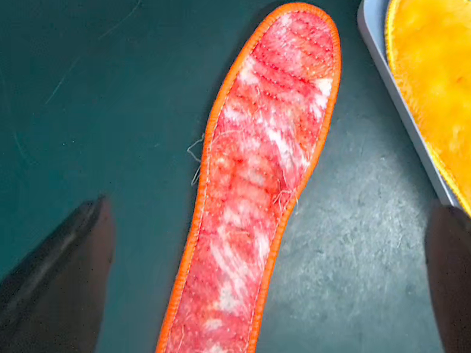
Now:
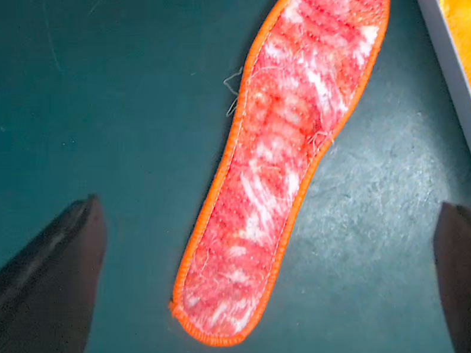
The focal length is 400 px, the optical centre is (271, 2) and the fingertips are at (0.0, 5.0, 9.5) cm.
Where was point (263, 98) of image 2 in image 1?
[226, 163]
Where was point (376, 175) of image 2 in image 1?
[346, 226]
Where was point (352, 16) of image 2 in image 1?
[306, 71]
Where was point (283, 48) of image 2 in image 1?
[242, 111]
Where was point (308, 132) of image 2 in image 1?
[273, 191]
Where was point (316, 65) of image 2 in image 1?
[276, 123]
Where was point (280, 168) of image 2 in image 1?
[248, 232]
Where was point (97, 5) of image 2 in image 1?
[58, 89]
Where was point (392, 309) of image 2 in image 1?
out of view
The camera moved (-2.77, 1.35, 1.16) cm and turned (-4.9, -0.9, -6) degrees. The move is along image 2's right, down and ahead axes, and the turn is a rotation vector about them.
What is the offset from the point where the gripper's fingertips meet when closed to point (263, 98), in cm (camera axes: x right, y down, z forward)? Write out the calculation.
In image 1: (226, 163)
Lens distortion: small
With the camera's turn undone = (226, 163) rotated by (4.9, 0.9, 6) degrees = (219, 119)
Parallax in x = 219 - 263 = -44 px
Pixels from centre = 219 - 271 = -52 px
Depth = (focal length * move right - pixels from centre * move ahead) / parallax = (400 * (-2.77) - (-52) * 1.16) / (-44) = (-1108 - (-60.32)) / (-44) = -1047.68 / (-44) = 23.8 cm
Right of the camera: about -0.4 cm
Down from the camera: about 5.4 cm
Offset = (right, down, depth) - fingertips = (-0.4, 5.4, 23.8) - (0.0, 5.0, 9.5) = (-0.4, 0.4, 14.3) cm
If I closed now, would that point be between the fingertips? no
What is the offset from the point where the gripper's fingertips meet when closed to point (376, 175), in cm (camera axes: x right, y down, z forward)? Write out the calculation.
In image 1: (346, 226)
Lens distortion: small
With the camera's turn undone = (346, 226) rotated by (4.9, 0.9, 6) degrees = (328, 190)
Parallax in x = 328 - 376 = -48 px
Pixels from centre = 328 - 271 = 57 px
Depth = (focal length * move right - pixels from centre * move ahead) / parallax = (400 * (-2.77) - 57 * 1.16) / (-48) = (-1108 - 66.12) / (-48) = -1174.12 / (-48) = 24.5 cm
Right of the camera: about 6.5 cm
Down from the camera: about 10.0 cm
Offset = (right, down, depth) - fingertips = (6.5, 10.0, 24.5) - (0.0, 5.0, 9.5) = (6.5, 5.0, 15.0) cm
If I closed now, would that point be between the fingertips? no
